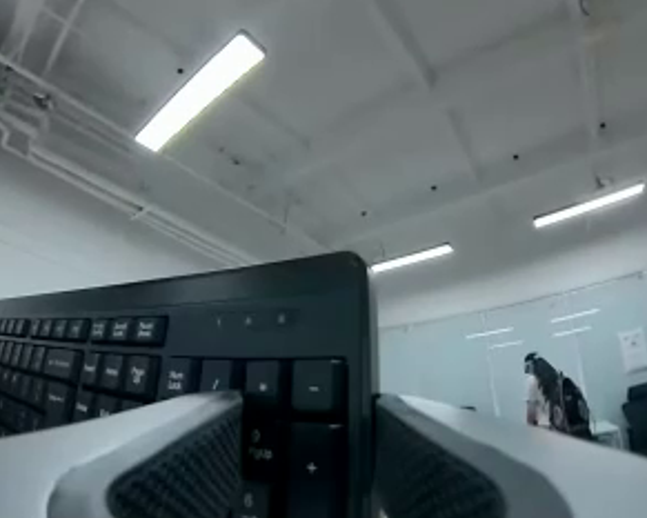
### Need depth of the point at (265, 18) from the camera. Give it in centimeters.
212.6

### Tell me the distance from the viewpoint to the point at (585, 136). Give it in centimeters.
313.5

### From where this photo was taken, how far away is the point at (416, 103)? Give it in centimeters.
281.8

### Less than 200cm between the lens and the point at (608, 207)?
no

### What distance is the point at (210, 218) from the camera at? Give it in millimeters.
3849

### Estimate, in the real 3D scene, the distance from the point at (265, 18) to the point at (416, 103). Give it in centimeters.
150.9

